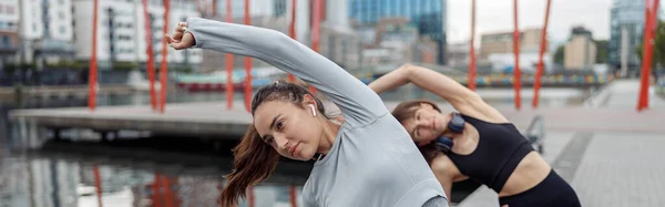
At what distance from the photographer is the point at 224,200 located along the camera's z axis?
6.31ft

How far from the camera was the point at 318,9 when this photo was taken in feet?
58.6

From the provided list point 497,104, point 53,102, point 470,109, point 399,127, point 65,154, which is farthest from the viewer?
point 53,102

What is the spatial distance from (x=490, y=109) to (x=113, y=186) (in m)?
8.95

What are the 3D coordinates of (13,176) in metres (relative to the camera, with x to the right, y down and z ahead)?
(-5.99, 1.37, 11.45)

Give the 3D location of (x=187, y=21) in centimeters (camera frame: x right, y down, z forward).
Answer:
(-37, -21, 155)

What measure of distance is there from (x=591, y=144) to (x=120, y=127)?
37.1 feet

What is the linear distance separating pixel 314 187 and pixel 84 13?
7339 cm

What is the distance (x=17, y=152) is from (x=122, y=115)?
2698 mm

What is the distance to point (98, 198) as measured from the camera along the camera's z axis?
905 centimetres

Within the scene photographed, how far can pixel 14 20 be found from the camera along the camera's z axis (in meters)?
59.4

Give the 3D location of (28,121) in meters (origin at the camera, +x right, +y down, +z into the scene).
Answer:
(-8.75, 0.51, 17.52)

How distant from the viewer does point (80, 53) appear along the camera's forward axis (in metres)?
69.9

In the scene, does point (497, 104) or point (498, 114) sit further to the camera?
point (497, 104)

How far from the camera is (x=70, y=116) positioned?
17.0 meters

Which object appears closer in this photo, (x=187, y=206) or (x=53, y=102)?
(x=187, y=206)

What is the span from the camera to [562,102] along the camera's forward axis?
2817 centimetres

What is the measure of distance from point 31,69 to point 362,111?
66237mm

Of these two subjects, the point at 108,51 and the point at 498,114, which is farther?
the point at 108,51

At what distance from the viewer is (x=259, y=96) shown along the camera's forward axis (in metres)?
1.67

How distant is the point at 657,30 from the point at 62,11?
56.7m

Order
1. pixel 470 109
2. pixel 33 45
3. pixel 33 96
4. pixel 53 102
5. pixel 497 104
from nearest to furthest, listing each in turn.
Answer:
pixel 470 109 < pixel 497 104 < pixel 53 102 < pixel 33 96 < pixel 33 45

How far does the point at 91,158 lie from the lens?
47.2 feet
